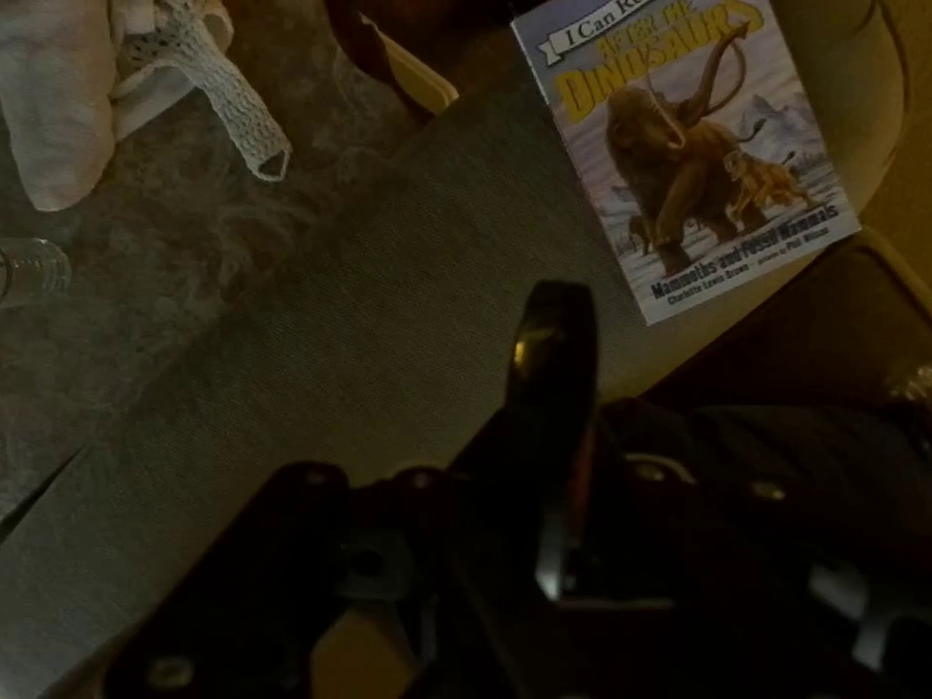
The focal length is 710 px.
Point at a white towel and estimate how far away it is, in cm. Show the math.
Location: (49, 37)
Opposite edges: (1, 107), (240, 73)
Span in the image = √((240 - 1)² + (107 - 73)²) = 241 px
Actual span ≈ 21.3 cm
Distance = focal length × actual span / span in the image = 710 × 21.3 / 241 = 62.8 cm
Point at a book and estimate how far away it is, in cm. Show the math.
Location: (665, 74)
Opposite edges: (578, 173), (797, 76)
Span in the image = √((797 - 578)² + (173 - 76)²) = 240 px
Actual span ≈ 15.4 cm
Distance = focal length × actual span / span in the image = 710 × 15.4 / 240 = 45.6 cm
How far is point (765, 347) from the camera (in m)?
0.696
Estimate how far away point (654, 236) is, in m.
0.491
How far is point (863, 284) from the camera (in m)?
0.679
